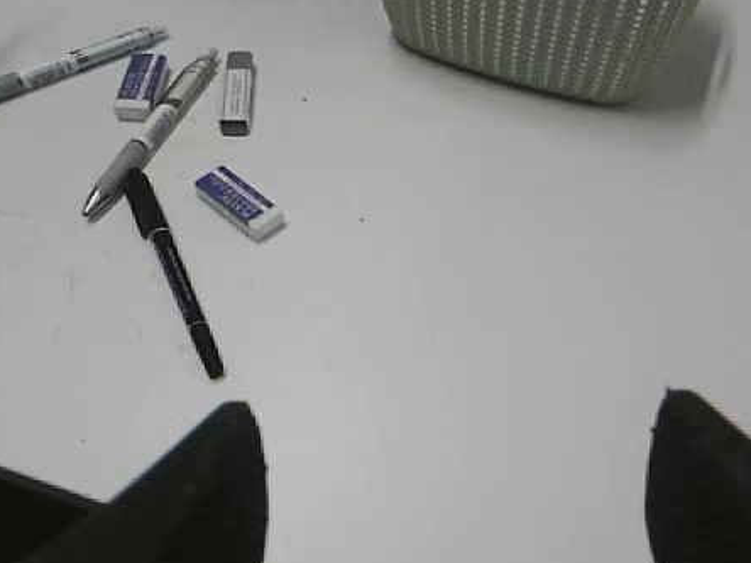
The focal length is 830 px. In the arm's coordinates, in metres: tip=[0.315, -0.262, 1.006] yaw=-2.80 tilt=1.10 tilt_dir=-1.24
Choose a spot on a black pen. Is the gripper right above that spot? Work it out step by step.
Black pen: pixel (176, 286)
Spot straight below the gripper: below the picture
Gap right in the picture ~ -0.123 m
Gap up in the picture ~ 0.193 m
Picture right, in the arm's axes = (cos(yaw), sin(yaw)) = (cos(-2.80), sin(-2.80)) = (-0.942, -0.335)
Picture up, in the arm's axes = (-sin(yaw), cos(yaw)) = (0.335, -0.942)
Move = gap right * picture right + gap up * picture up = -0.123 * (-0.942, -0.335) + 0.193 * (0.335, -0.942) = (0.181, -0.141) m
New position = tip + move = (0.315, -0.262) + (0.181, -0.141) = (0.496, -0.403) m
Length of the move = sqrt(0.181**2 + (-0.141)**2) = 0.229 m
Lined up (within 0.02 m)? 0.229 >= 0.02, so no
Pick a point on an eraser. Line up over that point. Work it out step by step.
Eraser: pixel (239, 200)
Spot straight below the gripper: below the picture
Gap right in the picture ~ -0.102 m
Gap up in the picture ~ 0.248 m
Picture right, in the arm's axes = (cos(yaw), sin(yaw)) = (cos(-2.80), sin(-2.80)) = (-0.942, -0.335)
Picture up, in the arm's axes = (-sin(yaw), cos(yaw)) = (0.335, -0.942)
Move = gap right * picture right + gap up * picture up = -0.102 * (-0.942, -0.335) + 0.248 * (0.335, -0.942) = (0.179, -0.199) m
New position = tip + move = (0.315, -0.262) + (0.179, -0.199) = (0.494, -0.461) m
Length of the move = sqrt(0.179**2 + (-0.199)**2) = 0.268 m
Lined up before moving (within 0.02 m)? 0.268 >= 0.02, so no
